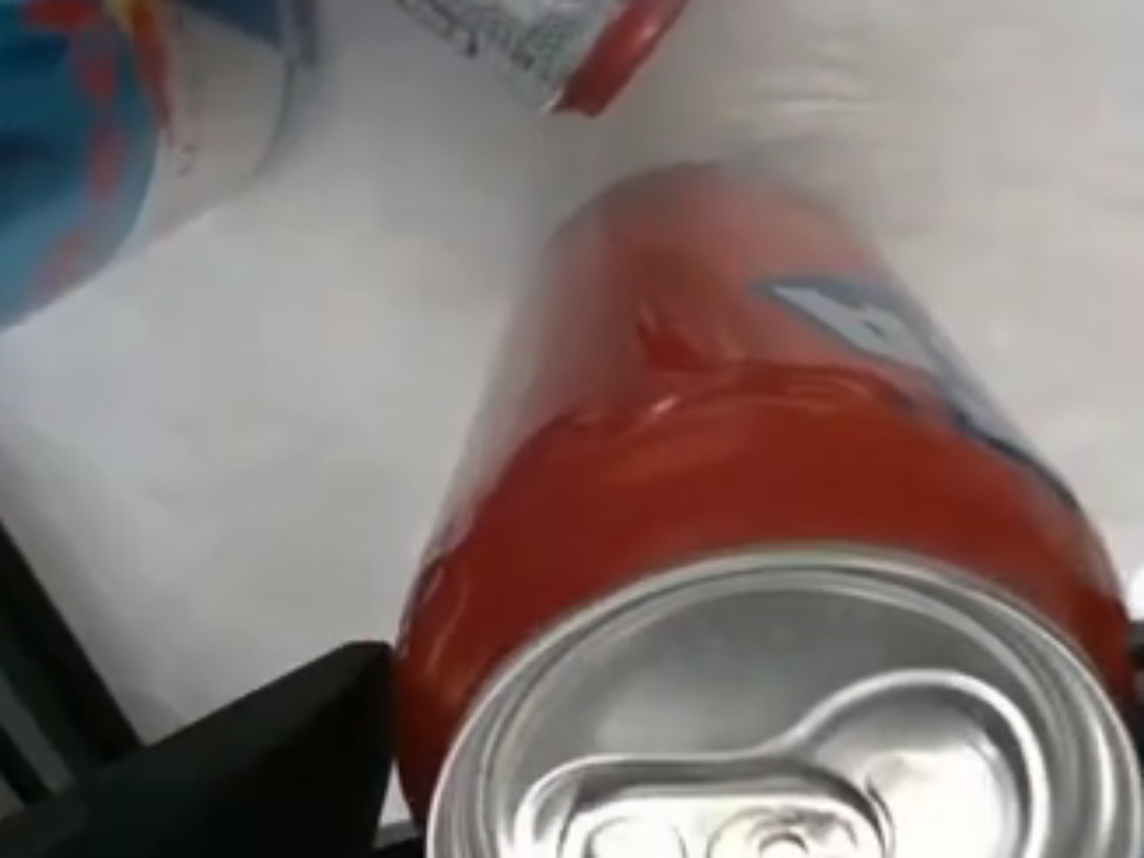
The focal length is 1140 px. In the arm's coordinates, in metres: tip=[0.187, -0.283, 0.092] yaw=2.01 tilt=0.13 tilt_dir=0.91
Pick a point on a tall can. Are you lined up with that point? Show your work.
Tall can: at (771, 674)
Where the gripper would land: (765, 689)
Error right in the image: about -0.003 m
Error up in the image: about 0.017 m
Image right, in the arm's axes = (cos(yaw), sin(yaw)) = (cos(2.01), sin(2.01)) = (-0.425, 0.905)
Image up, in the arm's axes = (-sin(yaw), cos(yaw)) = (-0.905, -0.425)
Move = error right * image right + error up * image up = -0.003 * (-0.425, 0.905) + 0.017 * (-0.905, -0.425) = (-0.014, -0.010) m
New position = tip + move = (0.187, -0.283) + (-0.014, -0.010) = (0.173, -0.293) m
Length of the move = sqrt((-0.014)^2 + (-0.010)^2) = 0.017 m
Lined up (within 0.02 m)? 0.017 < 0.02, so yes
